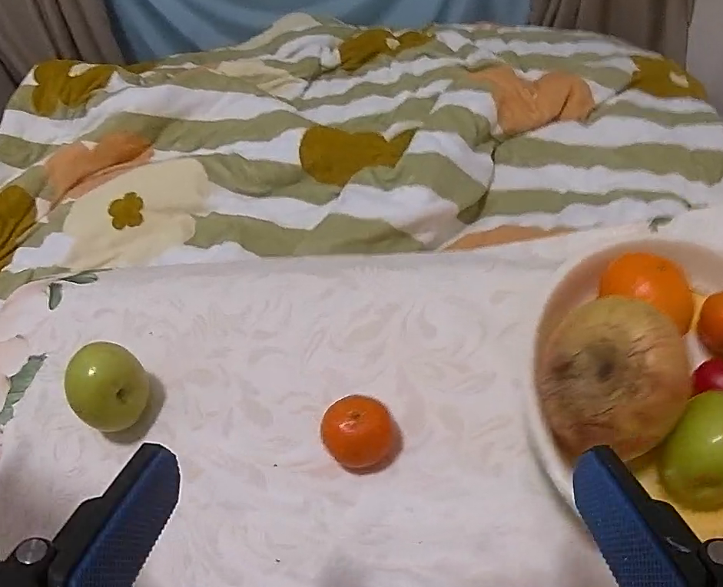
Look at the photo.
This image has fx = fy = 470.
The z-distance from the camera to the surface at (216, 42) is 1351 mm.
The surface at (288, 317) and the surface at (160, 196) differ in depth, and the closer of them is the surface at (288, 317).
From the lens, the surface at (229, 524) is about 215 mm away.
